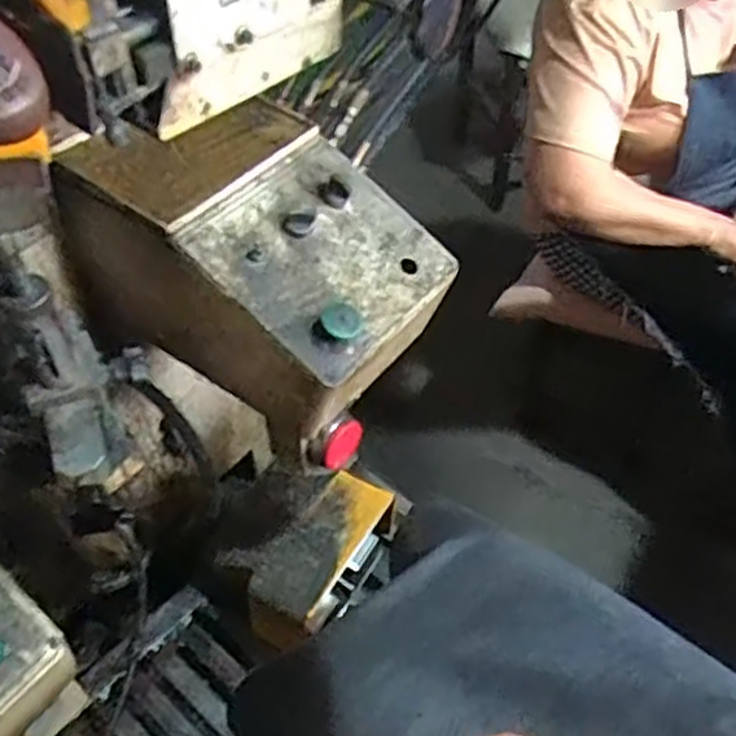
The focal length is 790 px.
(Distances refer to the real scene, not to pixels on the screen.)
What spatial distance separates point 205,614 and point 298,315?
0.574 meters

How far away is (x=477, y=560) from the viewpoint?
0.604 m

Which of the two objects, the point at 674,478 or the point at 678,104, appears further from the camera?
the point at 674,478

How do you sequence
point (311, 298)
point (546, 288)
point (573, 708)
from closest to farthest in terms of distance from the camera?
1. point (573, 708)
2. point (311, 298)
3. point (546, 288)

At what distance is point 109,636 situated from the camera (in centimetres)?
115.8

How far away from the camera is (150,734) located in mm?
1036

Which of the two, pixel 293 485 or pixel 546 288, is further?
pixel 546 288

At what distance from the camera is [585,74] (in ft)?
3.300

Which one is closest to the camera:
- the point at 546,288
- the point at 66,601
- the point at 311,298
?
the point at 311,298

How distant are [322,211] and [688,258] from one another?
58.0 centimetres

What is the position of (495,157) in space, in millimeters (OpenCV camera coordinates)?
(352, -581, 2169)

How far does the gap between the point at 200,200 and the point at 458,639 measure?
0.484m

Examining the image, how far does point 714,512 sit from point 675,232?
0.605 metres

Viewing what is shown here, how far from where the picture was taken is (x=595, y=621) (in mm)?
545

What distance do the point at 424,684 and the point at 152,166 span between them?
0.573m

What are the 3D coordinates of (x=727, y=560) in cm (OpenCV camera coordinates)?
(67.4, 36.1, 147.4)

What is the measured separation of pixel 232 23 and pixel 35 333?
0.286 m

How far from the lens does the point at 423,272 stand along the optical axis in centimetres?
85.2

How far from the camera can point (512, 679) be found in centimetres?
52.2

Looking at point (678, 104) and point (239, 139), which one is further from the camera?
point (678, 104)

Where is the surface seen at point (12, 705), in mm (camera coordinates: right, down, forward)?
(-258, 245, 570)

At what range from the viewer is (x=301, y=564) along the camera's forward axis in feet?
3.382

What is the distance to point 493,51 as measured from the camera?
1.819 m
